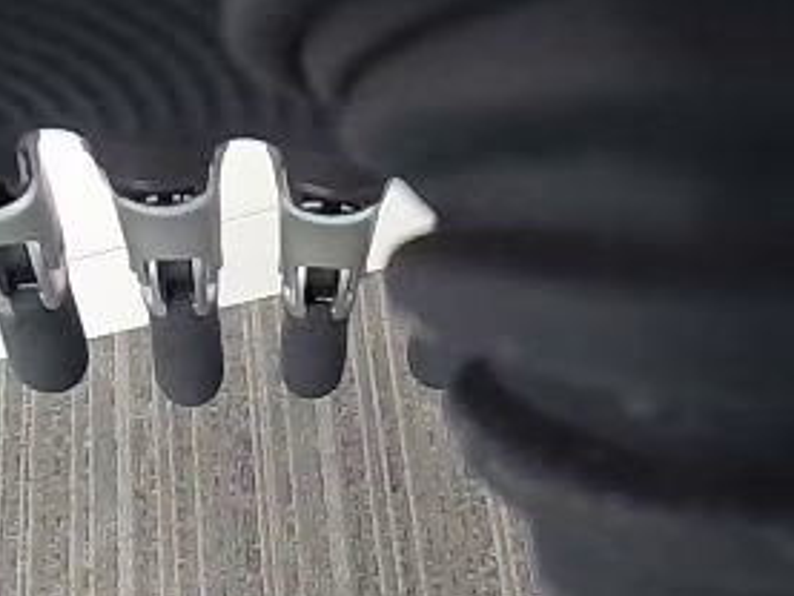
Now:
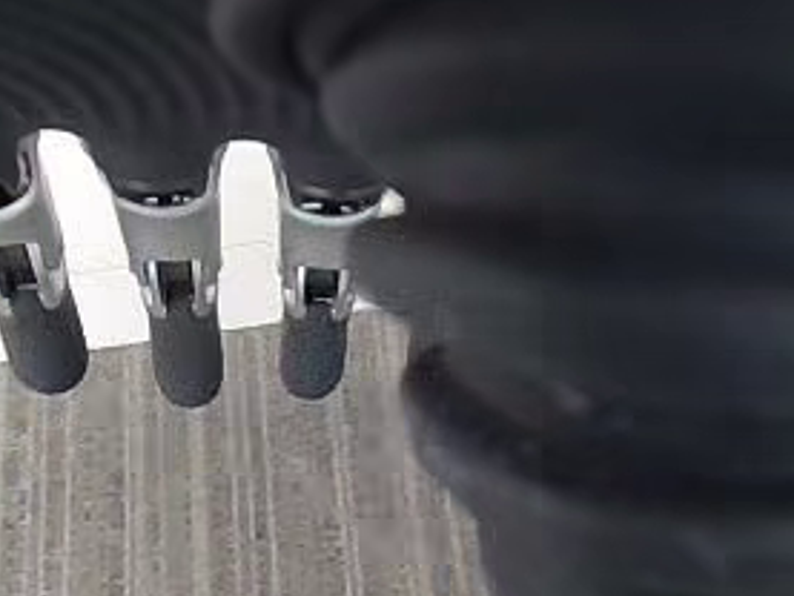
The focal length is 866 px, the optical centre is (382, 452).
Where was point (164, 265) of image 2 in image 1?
on the gripper
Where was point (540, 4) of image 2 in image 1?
on the gripper
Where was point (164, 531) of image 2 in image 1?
[296, 492]
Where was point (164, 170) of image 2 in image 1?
on the gripper
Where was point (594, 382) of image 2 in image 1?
on the gripper
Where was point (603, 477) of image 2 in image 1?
on the gripper
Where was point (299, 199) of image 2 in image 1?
on the gripper
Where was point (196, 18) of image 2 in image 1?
on the gripper
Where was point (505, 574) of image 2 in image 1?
on the gripper
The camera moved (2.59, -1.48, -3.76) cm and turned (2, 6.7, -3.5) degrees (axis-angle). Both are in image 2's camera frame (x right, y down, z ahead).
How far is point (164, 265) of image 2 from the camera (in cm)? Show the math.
Same point in image 1: it moves with the camera, so can't triangulate
Depth ≈ 15.8 cm
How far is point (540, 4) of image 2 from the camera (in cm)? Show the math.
Same point in image 1: it moves with the camera, so can't triangulate
Depth ≈ 4.9 cm
